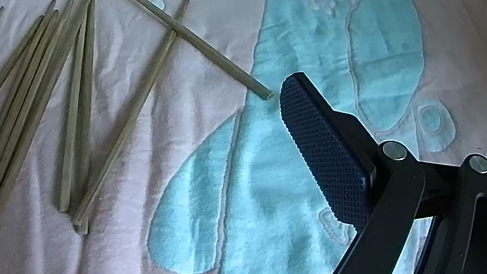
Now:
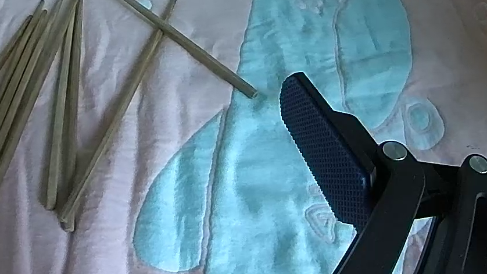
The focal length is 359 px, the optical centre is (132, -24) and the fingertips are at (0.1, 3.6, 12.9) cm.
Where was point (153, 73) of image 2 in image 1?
[167, 74]
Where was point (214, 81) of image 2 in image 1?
[228, 83]
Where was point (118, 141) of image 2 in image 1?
[132, 142]
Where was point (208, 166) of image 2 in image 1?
[223, 167]
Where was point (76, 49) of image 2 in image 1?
[89, 49]
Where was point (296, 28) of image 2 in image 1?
[309, 29]
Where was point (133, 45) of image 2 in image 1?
[147, 46]
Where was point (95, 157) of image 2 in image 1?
[109, 159]
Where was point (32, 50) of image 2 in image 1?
[44, 51]
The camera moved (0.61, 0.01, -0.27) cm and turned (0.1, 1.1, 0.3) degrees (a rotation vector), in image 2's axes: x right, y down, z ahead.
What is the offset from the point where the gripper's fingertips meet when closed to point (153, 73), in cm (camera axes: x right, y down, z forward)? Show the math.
Match in image 1: (167, 74)
Lens distortion: small
Corrected for the turn = (167, 74) rotated by (-0.1, -1.1, -0.3) degrees = (161, 74)
Disparity in x = 161 − 153 = 8 px, too small to triangulate
Estimated depth ≈ 28.4 cm
Right of the camera ≈ 1.7 cm
Down from the camera ≈ 7.9 cm
Offset = (right, down, depth) − fingertips = (1.7, 7.9, 28.4) − (0.1, 3.6, 12.9) = (1.6, 4.3, 15.5) cm
Between the fingers? no
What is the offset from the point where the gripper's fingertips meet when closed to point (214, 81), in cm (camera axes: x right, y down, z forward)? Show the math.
Match in image 1: (228, 83)
Lens distortion: small
Corrected for the turn = (228, 83) rotated by (-0.1, -1.1, -0.3) degrees = (221, 83)
Disparity in x = 221 − 214 = 7 px, too small to triangulate
Estimated depth ≈ 27.1 cm
Right of the camera ≈ 6.6 cm
Down from the camera ≈ 8.4 cm
Offset = (right, down, depth) − fingertips = (6.6, 8.4, 27.1) − (0.1, 3.6, 12.9) = (6.5, 4.8, 14.2) cm
Between the fingers? no
